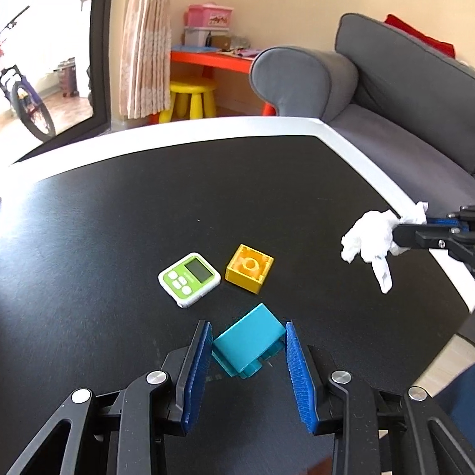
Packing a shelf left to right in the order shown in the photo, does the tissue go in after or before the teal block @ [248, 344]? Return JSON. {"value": "after"}
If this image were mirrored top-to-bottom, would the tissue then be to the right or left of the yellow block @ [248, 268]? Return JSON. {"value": "right"}
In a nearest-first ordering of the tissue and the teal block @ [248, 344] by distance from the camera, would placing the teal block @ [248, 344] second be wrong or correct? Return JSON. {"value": "wrong"}
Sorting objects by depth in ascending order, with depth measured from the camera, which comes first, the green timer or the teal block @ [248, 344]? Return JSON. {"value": "the teal block"}
